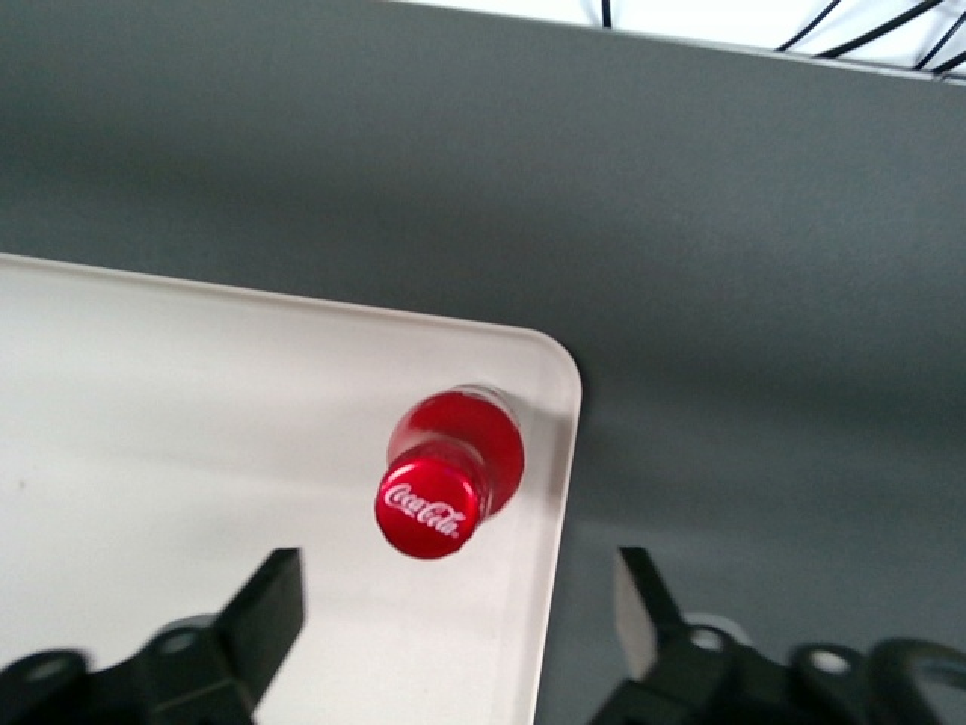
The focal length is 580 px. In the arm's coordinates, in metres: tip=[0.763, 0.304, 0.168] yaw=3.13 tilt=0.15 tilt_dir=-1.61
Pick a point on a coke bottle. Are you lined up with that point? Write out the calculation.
Coke bottle: pixel (447, 481)
Spot straight below the gripper: (458, 541)
Error right in the image ≈ -0.003 m
Error up in the image ≈ 0.019 m
Image right, in the arm's axes = (cos(yaw), sin(yaw)) = (cos(3.13), sin(3.13)) = (-1.000, 0.012)
Image up, in the arm's axes = (-sin(yaw), cos(yaw)) = (-0.012, -1.000)
Move = error right × image right + error up × image up = -0.003 × (-1.000, 0.012) + 0.019 × (-0.012, -1.000) = (0.003, -0.019) m
Target = tip + move = (0.763, 0.304) + (0.003, -0.019) = (0.766, 0.285) m
Length of the move = √(0.003² + (-0.019)²) = 0.019 m
Lined up (within 0.02 m)? 0.019 < 0.02, so yes
